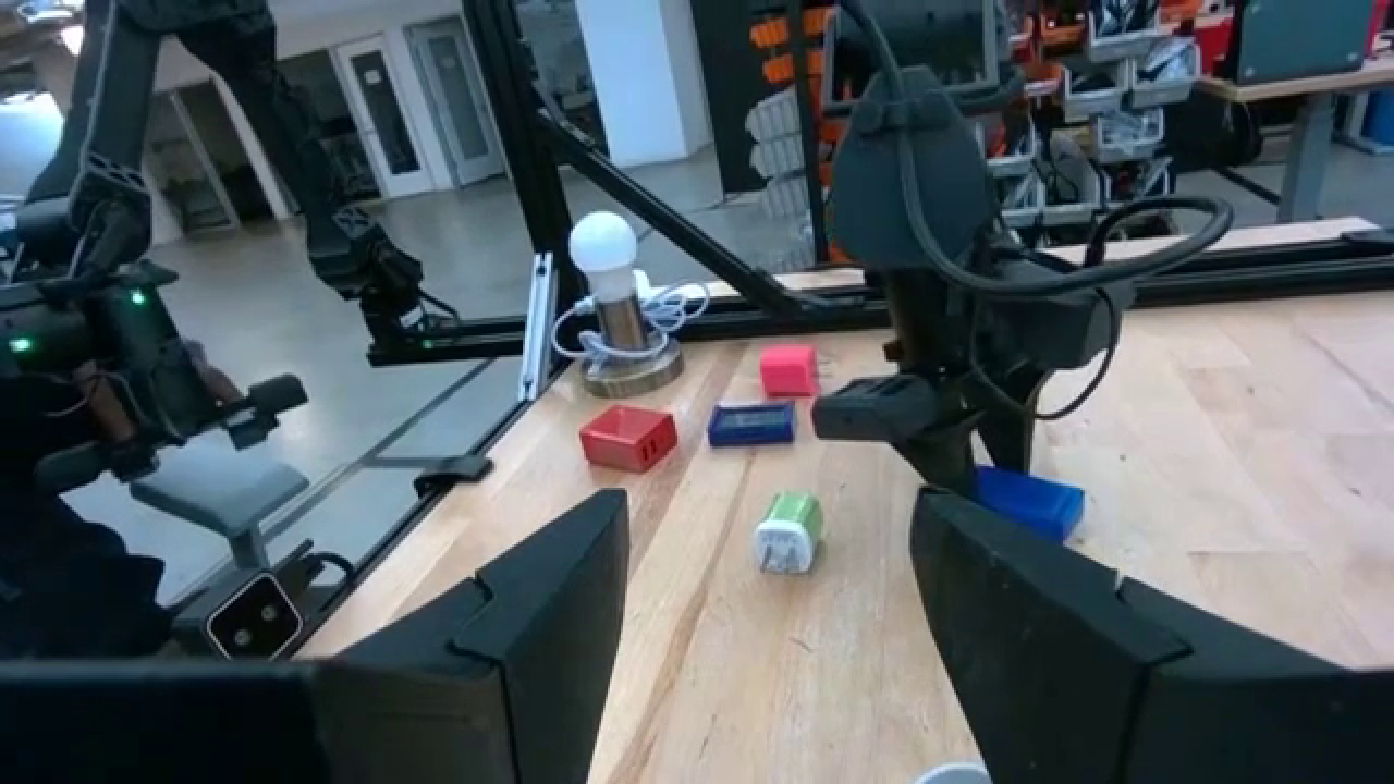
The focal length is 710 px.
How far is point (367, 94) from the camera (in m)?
5.020
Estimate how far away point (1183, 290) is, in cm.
57.2
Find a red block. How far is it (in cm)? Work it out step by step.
Position in the image: (632, 434)
Endpoints: (582, 431), (673, 446)
Apparent span = √((673 - 582)² + (446 - 431)²) = 92 px
Physical span ≈ 6.6 cm
Distance from the camera = focal length × physical span / apparent span = 710 × 6.6 / 92 = 50.9 cm
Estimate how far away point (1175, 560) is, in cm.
33.5
